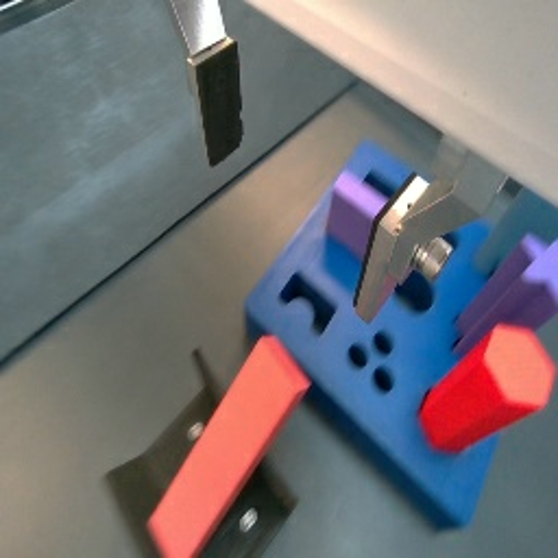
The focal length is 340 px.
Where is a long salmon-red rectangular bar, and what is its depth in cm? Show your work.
Pixel: (271, 384)
Edges: (203, 436), (252, 468)
Size in the image = √((252 - 203)² + (468 - 436)²) = 59 px
Real size ≈ 4.3 cm
Depth = focal length · real size / size in the image = 340 · 4.3 / 59 = 24.8 cm
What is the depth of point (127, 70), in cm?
38.3
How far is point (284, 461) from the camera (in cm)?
32.0
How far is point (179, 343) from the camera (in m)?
0.364
